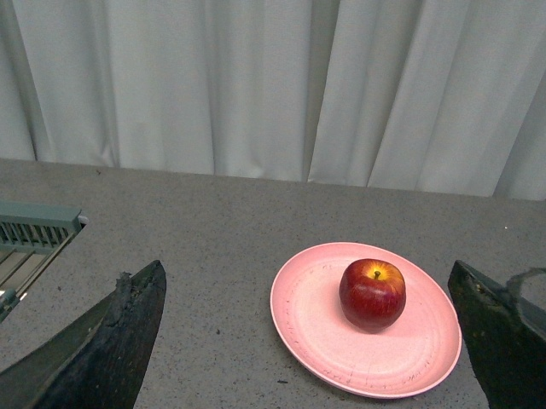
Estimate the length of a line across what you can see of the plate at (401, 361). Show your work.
Actual size ~ 22.4 cm
Edges: (276, 275), (454, 364)
Apparent size = sqrt((454 - 276)**2 + (364 - 275)**2) = 199 px
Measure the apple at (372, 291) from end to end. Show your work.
Actual size ~ 8.4 cm
Edges: (372, 259), (372, 331)
Apparent size = 331 - 259 = 72 px
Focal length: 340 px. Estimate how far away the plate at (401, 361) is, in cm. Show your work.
Distance from the camera = focal length * actual size / apparent size = 340 * 22.4 / 199 = 38.3 cm
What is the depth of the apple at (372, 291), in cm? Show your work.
Distance from the camera = focal length * actual size / apparent size = 340 * 8.4 / 72 = 39.7 cm
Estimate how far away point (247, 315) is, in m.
0.431
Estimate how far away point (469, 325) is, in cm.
8.9
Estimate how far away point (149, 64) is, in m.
0.633
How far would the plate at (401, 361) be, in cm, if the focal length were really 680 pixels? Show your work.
Distance from the camera = focal length * actual size / apparent size = 680 * 22.4 / 199 = 76.5 cm
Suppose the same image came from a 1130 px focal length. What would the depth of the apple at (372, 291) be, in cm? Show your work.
Distance from the camera = focal length * actual size / apparent size = 1130 * 8.4 / 72 = 131.8 cm
